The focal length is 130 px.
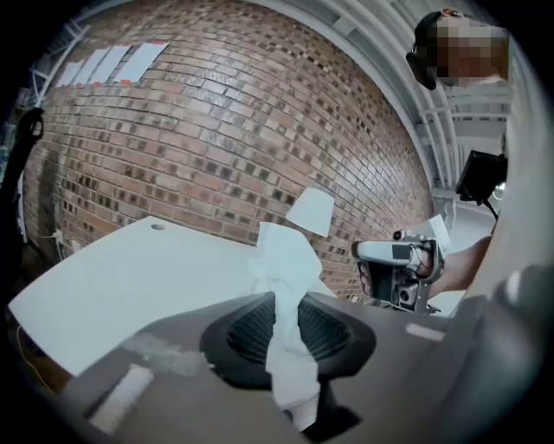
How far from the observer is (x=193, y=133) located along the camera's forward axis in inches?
17.04

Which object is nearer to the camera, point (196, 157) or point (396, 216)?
point (196, 157)

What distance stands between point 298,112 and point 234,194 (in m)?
0.526

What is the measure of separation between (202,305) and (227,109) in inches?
28.63

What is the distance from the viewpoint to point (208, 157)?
0.484 meters

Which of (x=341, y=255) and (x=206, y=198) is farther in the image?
(x=341, y=255)

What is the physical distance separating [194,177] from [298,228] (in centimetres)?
56.3

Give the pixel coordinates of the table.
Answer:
(131, 278)

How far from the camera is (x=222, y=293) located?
300mm

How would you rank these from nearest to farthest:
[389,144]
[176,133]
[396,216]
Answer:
1. [176,133]
2. [389,144]
3. [396,216]

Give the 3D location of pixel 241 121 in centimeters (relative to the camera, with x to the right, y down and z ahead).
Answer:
(-17.1, -46.8, 48.0)

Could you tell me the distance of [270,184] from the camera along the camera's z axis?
598 mm

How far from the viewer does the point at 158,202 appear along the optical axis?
1.519 feet

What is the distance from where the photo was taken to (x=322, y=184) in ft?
2.221

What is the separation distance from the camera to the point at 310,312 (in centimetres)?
8.4

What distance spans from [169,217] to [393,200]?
5.141ft

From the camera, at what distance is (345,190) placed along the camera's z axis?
2.409 feet

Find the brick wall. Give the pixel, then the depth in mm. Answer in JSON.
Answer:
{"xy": [217, 131], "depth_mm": 463}

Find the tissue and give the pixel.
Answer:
(285,270)

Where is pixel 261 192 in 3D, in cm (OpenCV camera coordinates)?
(-8.6, -15.8, 59.6)
